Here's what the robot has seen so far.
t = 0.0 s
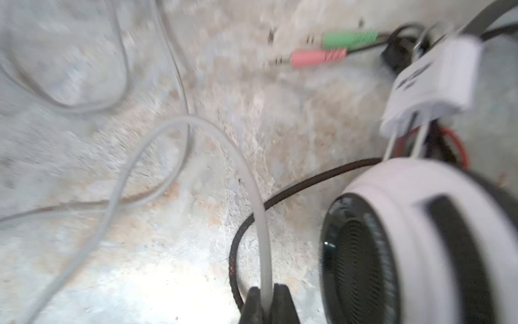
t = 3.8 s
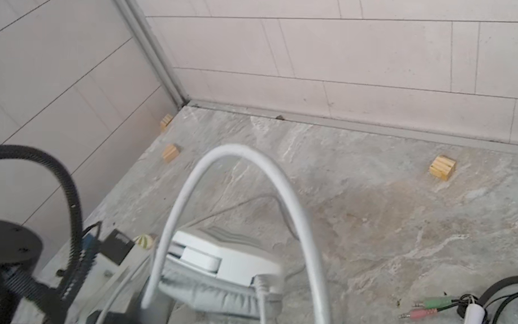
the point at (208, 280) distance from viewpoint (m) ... 0.275
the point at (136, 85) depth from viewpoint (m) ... 0.901
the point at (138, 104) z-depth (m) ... 0.910
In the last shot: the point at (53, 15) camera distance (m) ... 0.747
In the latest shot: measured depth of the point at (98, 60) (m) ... 0.823
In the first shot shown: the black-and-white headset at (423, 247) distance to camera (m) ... 0.074
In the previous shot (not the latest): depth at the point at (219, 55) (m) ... 0.161
